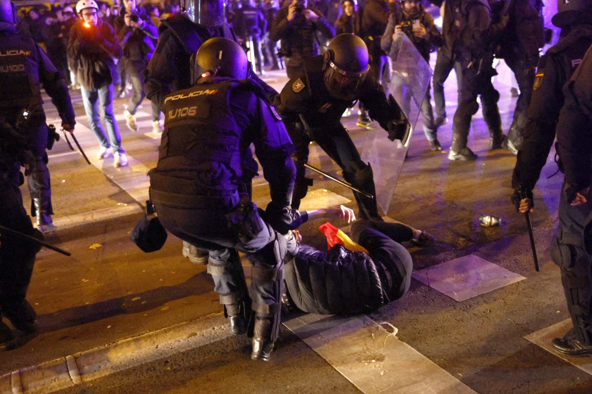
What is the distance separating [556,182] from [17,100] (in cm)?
567

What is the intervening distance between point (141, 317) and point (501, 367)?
2.39m

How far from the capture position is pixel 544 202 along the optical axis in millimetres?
5619

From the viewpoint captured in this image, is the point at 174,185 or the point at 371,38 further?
the point at 371,38

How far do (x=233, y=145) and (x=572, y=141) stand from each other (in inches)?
68.6

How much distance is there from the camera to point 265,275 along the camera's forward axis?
3.11 meters

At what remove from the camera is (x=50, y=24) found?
1516 cm

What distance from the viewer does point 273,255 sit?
10.1ft

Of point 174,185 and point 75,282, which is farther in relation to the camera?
point 75,282

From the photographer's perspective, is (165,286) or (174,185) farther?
(165,286)

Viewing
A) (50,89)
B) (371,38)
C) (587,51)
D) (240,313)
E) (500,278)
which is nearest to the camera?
(587,51)

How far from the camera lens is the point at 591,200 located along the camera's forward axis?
2.81 m

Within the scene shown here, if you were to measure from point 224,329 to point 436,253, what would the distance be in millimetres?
1969

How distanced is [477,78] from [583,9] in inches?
166

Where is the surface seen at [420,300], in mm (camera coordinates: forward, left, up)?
(3783, -871, -726)

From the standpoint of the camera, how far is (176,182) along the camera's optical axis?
2749mm

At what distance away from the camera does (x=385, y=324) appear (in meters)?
3.51

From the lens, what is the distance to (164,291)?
4.20 metres

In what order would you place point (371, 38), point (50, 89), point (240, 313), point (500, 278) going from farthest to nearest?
point (371, 38) → point (50, 89) → point (500, 278) → point (240, 313)

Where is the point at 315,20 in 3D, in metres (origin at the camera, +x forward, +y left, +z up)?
(8.07, -0.30, 2.64)

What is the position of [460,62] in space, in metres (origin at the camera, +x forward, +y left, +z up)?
(7.02, -2.13, 1.75)

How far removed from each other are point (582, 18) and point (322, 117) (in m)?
2.03

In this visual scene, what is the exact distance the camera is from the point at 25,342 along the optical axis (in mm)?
3600
